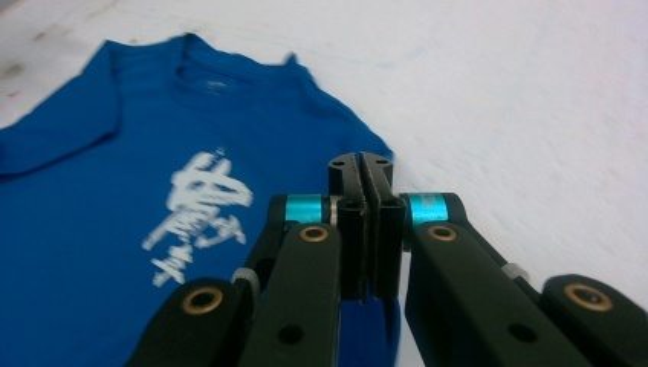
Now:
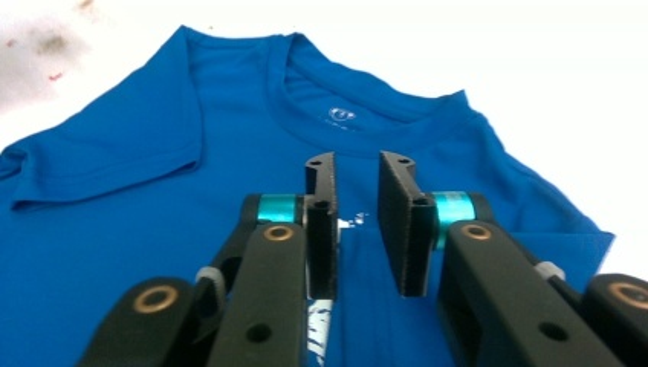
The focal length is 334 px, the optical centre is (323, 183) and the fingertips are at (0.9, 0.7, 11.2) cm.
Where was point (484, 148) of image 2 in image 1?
[303, 89]
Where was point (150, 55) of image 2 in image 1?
[85, 66]
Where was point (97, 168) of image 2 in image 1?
[42, 149]
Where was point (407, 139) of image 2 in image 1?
[256, 94]
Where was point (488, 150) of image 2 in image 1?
[305, 89]
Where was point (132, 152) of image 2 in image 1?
[68, 134]
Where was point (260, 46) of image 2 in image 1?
[162, 48]
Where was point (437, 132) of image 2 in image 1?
[274, 85]
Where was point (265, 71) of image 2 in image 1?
[167, 65]
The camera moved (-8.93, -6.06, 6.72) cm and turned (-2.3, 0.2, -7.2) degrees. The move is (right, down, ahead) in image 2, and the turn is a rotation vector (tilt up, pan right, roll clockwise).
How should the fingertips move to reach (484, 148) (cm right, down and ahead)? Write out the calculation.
Match in image 1: (303, 89)
Lens distortion: small
Without the rotation = (303, 89) rotated by (2.3, -0.2, 7.2) degrees = (315, 73)
Disparity in x = 315 - 484 = -169 px
Pixels from centre = 315 - 323 = -8 px
Depth = (focal length * move right - pixels from centre * move ahead) / disparity = (334 * (-8.93) - (-8) * 6.72) / (-169) = (-2982.62 - (-53.76)) / (-169) = -2928.86 / (-169) = 17.3 cm
Right of the camera = (x - centre x) * depth / focal length = (484 - 323) * 17.3 / 334 = 8.3 cm
Down from the camera = (y - centre y) * depth / focal length = (148 - 183) * 17.3 / 334 = -1.8 cm
From the fingertips = (right, down, depth) - fingertips = (8.3, -1.8, 17.3) - (0.9, 0.7, 11.2) = (7.4, -2.5, 6.1) cm
Would closing now pinch that exact spot? no
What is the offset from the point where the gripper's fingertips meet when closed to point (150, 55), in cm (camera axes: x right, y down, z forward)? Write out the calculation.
Match in image 1: (85, 66)
Lens distortion: small
Without the rotation = (85, 66) rotated by (2.3, -0.2, 7.2) degrees = (97, 21)
Disparity in x = 97 - 150 = -53 px
Pixels from centre = 97 - 323 = -226 px
Depth = (focal length * move right - pixels from centre * move ahead) / disparity = (334 * (-8.93) - (-226) * 6.72) / (-53) = (-2982.62 - (-1518.72)) / (-53) = -1463.9 / (-53) = 27.6 cm
Right of the camera: about -14.5 cm
Down from the camera: about -10.6 cm
From the fingertips = (right, down, depth) - fingertips = (-14.5, -10.6, 27.6) - (0.9, 0.7, 11.2) = (-15.4, -11.3, 16.4) cm
Would closing now pinch that exact spot? no
